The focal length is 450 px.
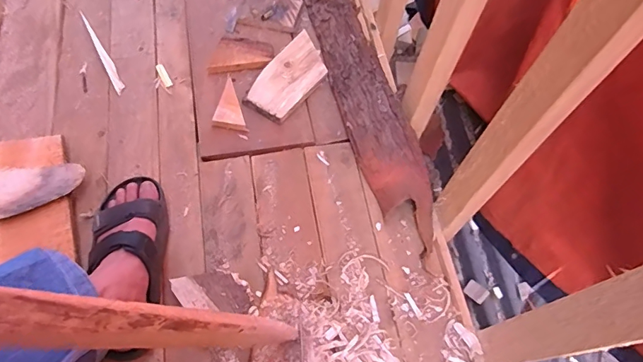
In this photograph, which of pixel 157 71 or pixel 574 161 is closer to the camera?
pixel 157 71

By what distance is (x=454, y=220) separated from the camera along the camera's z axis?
0.660 m

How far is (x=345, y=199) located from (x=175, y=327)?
0.413 meters

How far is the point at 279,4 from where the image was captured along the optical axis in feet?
2.843

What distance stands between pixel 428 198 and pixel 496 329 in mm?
209

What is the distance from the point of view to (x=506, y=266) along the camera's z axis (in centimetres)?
119.1

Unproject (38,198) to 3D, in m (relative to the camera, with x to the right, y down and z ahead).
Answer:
(-0.430, 0.026, 0.639)

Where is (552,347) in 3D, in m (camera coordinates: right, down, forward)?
(0.234, 0.171, 0.469)

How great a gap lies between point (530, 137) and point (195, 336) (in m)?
0.381

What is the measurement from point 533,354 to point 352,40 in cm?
56.4

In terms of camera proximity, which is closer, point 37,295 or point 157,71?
point 37,295

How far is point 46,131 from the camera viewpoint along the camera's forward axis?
72.3 centimetres

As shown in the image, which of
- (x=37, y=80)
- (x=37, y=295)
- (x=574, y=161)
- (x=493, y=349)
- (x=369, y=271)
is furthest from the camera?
(x=574, y=161)

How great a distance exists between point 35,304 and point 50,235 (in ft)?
1.569

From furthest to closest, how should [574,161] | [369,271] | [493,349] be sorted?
[574,161], [369,271], [493,349]

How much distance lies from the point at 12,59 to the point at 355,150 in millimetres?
646

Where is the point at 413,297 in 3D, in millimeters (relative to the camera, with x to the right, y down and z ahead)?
(130, 167, 644)

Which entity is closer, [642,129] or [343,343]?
[343,343]

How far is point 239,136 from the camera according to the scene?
2.434 feet

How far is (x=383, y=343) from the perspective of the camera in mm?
608

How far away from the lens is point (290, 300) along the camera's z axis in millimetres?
631

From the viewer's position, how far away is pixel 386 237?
2.249 ft

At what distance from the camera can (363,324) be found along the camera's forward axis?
2.022 feet
